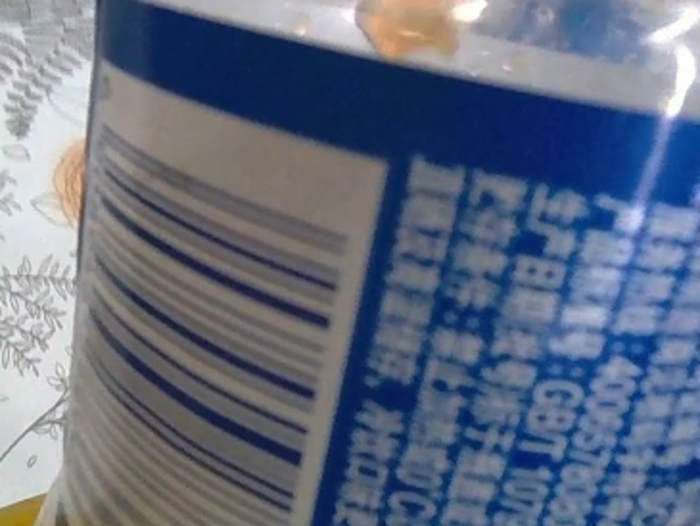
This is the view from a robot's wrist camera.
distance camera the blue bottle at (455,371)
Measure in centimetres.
5.2 cm

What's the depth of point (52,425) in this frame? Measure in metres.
0.251 m

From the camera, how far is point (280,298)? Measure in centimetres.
5.3 cm

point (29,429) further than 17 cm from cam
Yep

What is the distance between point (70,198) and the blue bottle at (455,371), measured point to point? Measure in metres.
0.251 m

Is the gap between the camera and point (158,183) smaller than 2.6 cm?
Nope

